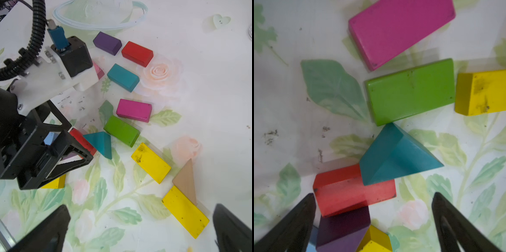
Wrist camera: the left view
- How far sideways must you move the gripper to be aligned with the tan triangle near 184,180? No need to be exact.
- Maybe 6 cm to the right.
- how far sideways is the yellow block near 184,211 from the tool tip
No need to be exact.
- 6 cm to the right.
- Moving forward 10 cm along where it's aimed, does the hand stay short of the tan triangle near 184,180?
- nope
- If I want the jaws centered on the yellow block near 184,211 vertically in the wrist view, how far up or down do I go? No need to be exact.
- Nudge it 10 cm down.
